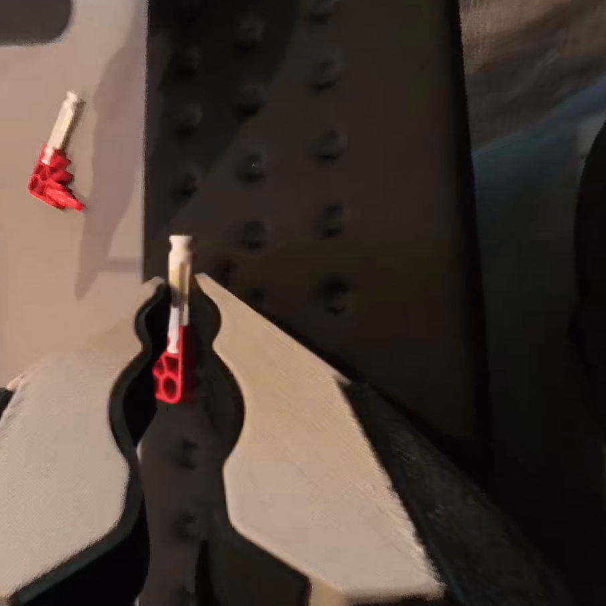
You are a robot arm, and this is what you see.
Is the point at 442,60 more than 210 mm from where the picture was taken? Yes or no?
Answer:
no
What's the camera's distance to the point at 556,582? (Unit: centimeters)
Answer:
~7 cm
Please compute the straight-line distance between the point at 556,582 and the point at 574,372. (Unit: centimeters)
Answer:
~10 cm
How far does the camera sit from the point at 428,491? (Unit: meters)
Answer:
~0.08 m
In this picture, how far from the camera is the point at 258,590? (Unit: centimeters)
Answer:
~7 cm
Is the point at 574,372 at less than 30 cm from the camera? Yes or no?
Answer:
yes
